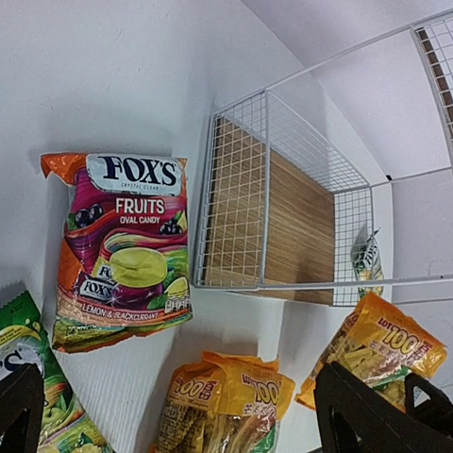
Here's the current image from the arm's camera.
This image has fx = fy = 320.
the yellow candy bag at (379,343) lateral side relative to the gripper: right
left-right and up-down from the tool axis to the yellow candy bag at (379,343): right by 0.22 m; down by 0.16 m
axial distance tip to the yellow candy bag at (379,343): 0.14 m
